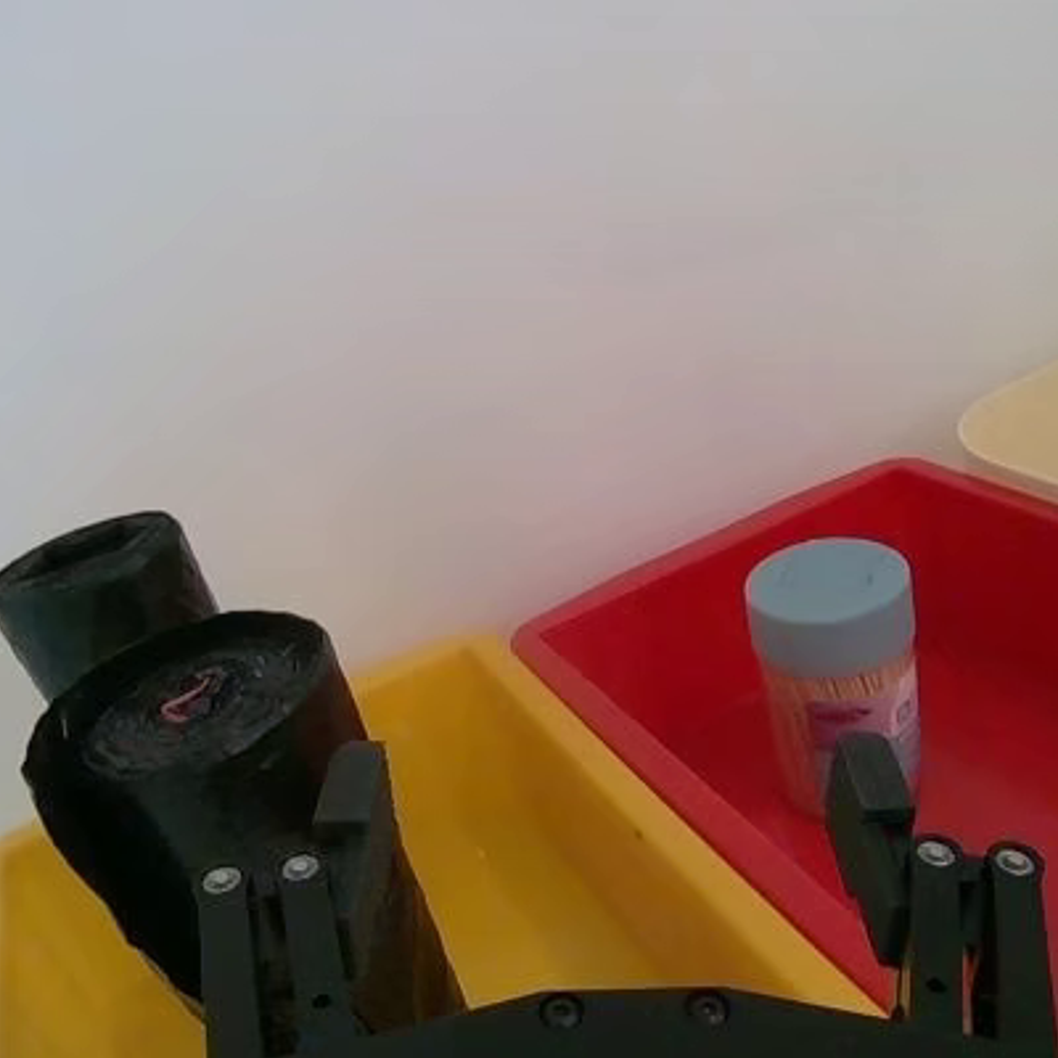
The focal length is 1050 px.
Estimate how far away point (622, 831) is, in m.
0.279
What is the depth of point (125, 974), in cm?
35.3
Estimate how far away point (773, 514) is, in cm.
40.6
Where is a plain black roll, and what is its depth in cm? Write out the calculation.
Pixel: (120, 580)
Edge pixels: (8, 642), (188, 546)
Apparent span = √((188 - 8)² + (642 - 546)²) = 204 px
Actual span ≈ 4.7 cm
Distance = focal length × actual span / apparent span = 1050 × 4.7 / 204 = 24.2 cm
